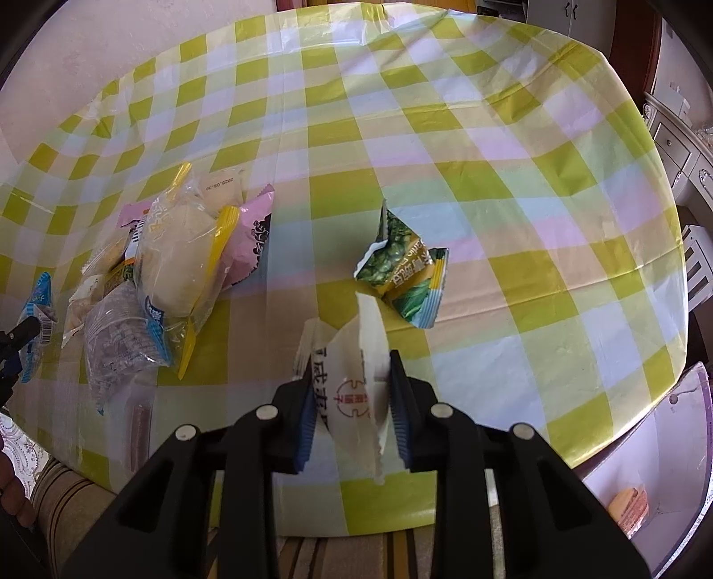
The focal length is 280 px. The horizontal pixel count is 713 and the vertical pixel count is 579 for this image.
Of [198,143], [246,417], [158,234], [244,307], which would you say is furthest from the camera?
[198,143]

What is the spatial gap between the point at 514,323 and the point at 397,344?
7.3 centimetres

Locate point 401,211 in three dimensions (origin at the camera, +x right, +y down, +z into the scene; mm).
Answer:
(34, -60, 194)

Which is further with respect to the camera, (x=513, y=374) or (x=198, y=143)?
(x=198, y=143)

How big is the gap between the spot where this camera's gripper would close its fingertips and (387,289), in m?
0.04

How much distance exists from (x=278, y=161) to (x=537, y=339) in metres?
0.27

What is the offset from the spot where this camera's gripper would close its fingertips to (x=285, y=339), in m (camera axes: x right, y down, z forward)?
(-0.040, -0.011, 0.020)

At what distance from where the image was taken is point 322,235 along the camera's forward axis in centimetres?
18.6

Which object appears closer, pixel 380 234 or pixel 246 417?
pixel 246 417

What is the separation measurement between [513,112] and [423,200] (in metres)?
0.20

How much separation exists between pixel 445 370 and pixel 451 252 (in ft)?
0.26

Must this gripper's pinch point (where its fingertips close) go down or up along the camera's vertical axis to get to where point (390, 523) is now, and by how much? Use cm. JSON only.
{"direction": "down", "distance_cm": 7.5}

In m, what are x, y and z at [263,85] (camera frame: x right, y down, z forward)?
(-0.144, -0.326, 0.321)

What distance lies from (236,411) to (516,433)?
0.13m

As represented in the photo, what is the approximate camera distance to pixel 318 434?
0.401ft

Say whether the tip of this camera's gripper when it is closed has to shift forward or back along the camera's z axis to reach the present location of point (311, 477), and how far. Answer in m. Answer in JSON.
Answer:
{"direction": "back", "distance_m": 0.018}

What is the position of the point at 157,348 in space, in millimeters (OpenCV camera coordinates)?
(-119, 33, 131)

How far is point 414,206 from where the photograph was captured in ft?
0.64

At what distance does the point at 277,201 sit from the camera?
20.9cm

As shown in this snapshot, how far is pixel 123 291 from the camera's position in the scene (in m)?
0.13

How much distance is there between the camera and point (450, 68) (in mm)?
276

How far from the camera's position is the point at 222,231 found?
0.365 feet

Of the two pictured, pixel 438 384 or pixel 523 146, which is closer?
pixel 438 384

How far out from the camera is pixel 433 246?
0.18 m

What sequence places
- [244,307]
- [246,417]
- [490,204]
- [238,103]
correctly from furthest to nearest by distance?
1. [238,103]
2. [490,204]
3. [244,307]
4. [246,417]

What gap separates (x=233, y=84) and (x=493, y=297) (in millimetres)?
478

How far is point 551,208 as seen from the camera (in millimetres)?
190
